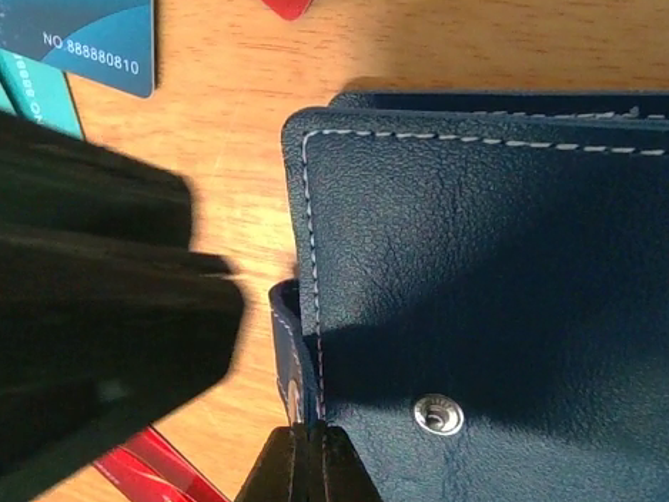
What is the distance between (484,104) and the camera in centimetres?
8.9

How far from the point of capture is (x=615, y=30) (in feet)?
0.264

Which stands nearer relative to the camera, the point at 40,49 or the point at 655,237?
the point at 655,237

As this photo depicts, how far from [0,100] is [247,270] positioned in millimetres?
76

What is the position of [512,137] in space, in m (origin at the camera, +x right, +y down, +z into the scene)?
(0.023, -0.014, 0.072)

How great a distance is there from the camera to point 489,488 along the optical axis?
0.322 feet

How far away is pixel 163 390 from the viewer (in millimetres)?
57

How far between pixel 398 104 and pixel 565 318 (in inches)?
1.68

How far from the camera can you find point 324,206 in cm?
8.8

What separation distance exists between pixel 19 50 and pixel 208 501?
151mm

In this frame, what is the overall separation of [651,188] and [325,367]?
0.192 ft

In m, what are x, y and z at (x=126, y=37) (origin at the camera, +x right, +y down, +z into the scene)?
(-0.043, -0.044, 0.112)

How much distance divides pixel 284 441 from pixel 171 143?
72 millimetres

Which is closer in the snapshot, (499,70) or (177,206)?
(177,206)

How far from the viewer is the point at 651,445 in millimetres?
83

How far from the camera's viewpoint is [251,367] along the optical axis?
0.484ft

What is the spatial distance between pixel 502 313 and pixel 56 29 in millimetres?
109

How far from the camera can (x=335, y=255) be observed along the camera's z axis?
0.091 metres

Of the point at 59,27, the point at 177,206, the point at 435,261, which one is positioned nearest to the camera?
the point at 177,206

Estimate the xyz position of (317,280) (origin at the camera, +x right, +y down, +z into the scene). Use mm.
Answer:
(-3, 5, 95)

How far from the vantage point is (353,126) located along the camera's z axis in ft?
0.265

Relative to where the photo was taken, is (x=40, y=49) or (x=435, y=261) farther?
(x=40, y=49)

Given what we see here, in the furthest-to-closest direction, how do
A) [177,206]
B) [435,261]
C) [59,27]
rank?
[59,27]
[435,261]
[177,206]
